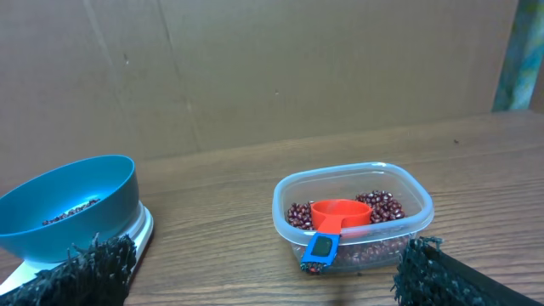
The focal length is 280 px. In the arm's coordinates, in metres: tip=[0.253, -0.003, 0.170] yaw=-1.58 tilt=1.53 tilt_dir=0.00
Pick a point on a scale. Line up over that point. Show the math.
Scale: pixel (138, 229)
Where the gripper would land: below the image
Error right in the image ≈ -0.200 m
Error up in the image ≈ 0.211 m
Image right, in the arm's axes = (cos(yaw), sin(yaw)) = (cos(-1.58), sin(-1.58)) = (-0.009, -1.000)
Image up, in the arm's axes = (-sin(yaw), cos(yaw)) = (1.000, -0.009)
Move = error right × image right + error up × image up = -0.200 × (-0.009, -1.000) + 0.211 × (1.000, -0.009) = (0.213, 0.198) m
Target = tip + move = (0.253, -0.003) + (0.213, 0.198) = (0.466, 0.195) m
Length of the move = √(0.213² + 0.198²) = 0.291 m
Lined up before moving (within 0.02 m)? 0.291 ≥ 0.02, so no
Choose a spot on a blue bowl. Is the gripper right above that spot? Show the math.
Blue bowl: pixel (99, 177)
Where the gripper would land: below the image
Error right in the image ≈ -0.284 m
Error up in the image ≈ 0.289 m
Image right, in the arm's axes = (cos(yaw), sin(yaw)) = (cos(-1.58), sin(-1.58)) = (-0.009, -1.000)
Image up, in the arm's axes = (-sin(yaw), cos(yaw)) = (1.000, -0.009)
Move = error right × image right + error up × image up = -0.284 × (-0.009, -1.000) + 0.289 × (1.000, -0.009) = (0.292, 0.281) m
Target = tip + move = (0.253, -0.003) + (0.292, 0.281) = (0.545, 0.278) m
Length of the move = √(0.292² + 0.281²) = 0.405 m
Lined up (within 0.02 m)? 0.405 ≥ 0.02, so no
